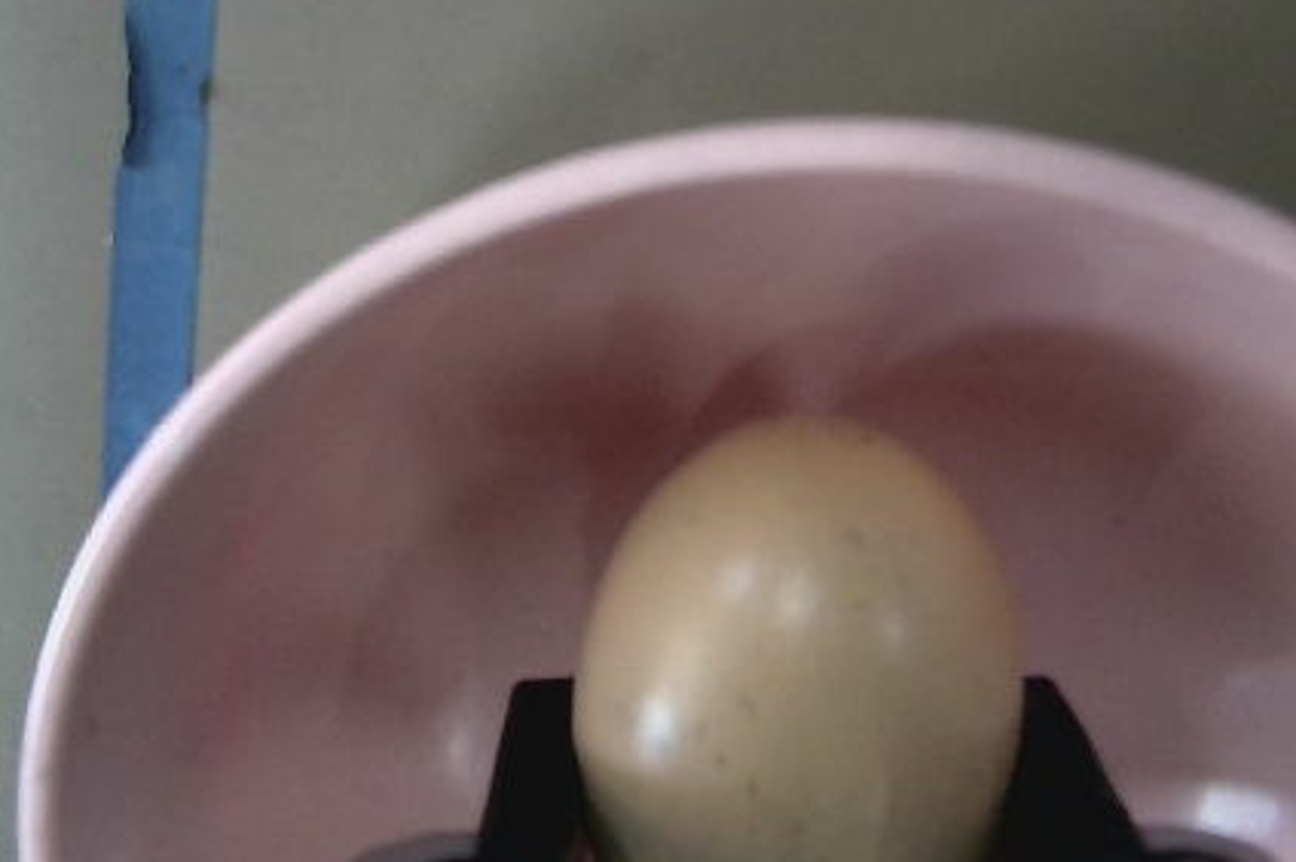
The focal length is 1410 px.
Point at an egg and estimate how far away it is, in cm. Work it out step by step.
Position in the image: (796, 677)
Opposite edges: (576, 699), (1019, 699)
Size in the image = 1019 − 576 = 443 px
True size ≈ 4.1 cm
Distance = focal length × true size ÷ size in the image = 1410 × 4.1 ÷ 443 = 13.0 cm
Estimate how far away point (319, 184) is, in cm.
15.8
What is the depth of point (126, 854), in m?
0.127
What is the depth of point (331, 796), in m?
0.151
